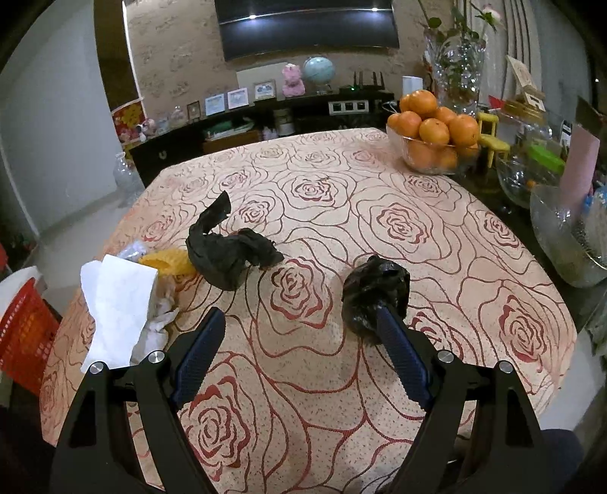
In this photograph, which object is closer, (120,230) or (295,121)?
(120,230)

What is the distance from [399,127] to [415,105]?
0.164 feet

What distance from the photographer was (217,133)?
1251mm

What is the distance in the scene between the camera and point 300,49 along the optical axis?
1.189 m

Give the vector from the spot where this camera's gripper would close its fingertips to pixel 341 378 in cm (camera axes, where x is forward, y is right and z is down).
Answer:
(1.3, 2.6, 5.1)

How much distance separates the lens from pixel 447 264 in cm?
20.1

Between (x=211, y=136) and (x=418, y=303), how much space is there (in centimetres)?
145.6

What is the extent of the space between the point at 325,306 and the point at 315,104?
1309 millimetres

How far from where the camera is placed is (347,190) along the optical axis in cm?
32.9

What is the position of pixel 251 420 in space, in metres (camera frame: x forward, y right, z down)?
(0.125, -0.034, 0.114)

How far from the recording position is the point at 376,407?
122mm

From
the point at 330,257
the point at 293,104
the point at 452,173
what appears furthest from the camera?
the point at 293,104

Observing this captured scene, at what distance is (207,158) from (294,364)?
0.591 meters

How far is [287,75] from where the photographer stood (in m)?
1.032

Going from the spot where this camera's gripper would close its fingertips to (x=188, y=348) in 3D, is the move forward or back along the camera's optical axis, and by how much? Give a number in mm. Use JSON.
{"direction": "back", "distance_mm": 51}

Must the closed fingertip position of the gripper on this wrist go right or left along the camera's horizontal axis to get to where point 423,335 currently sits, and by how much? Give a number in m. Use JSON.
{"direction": "right", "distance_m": 0.050}

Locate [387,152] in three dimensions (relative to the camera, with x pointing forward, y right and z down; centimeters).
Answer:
(43.6, 18.0, -20.4)

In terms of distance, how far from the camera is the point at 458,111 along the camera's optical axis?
354mm

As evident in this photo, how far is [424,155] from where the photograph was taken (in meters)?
0.309

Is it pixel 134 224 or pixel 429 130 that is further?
pixel 134 224

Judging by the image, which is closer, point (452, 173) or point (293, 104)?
point (452, 173)

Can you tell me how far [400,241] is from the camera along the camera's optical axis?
9.25 inches

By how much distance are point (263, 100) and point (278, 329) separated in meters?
1.340

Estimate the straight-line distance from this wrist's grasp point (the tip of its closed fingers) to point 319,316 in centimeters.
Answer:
5.9

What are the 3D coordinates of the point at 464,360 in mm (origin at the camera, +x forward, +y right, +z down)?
(129, 122, 82)

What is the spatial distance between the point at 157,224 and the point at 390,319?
1.246 feet

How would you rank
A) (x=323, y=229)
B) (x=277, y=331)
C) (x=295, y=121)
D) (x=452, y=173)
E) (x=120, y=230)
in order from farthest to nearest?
(x=295, y=121)
(x=120, y=230)
(x=452, y=173)
(x=323, y=229)
(x=277, y=331)
